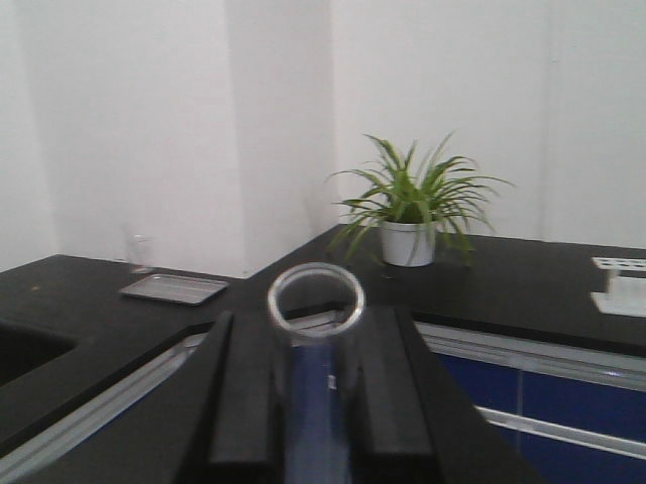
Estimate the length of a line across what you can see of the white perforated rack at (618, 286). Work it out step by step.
True span ~ 12.8 cm
Edge pixels: (617, 314), (620, 258)
Apparent span = sqrt((620 - 617)**2 + (314 - 258)**2) = 56 px
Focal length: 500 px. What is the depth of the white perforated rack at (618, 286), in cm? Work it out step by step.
Distance from the camera = focal length * true span / apparent span = 500 * 12.8 / 56 = 114.3 cm
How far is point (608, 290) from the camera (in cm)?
108.6
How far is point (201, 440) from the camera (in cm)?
7.1
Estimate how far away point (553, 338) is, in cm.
96.8
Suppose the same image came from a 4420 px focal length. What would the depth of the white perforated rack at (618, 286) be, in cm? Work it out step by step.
Distance from the camera = focal length * true span / apparent span = 4420 * 12.8 / 56 = 1010.3 cm
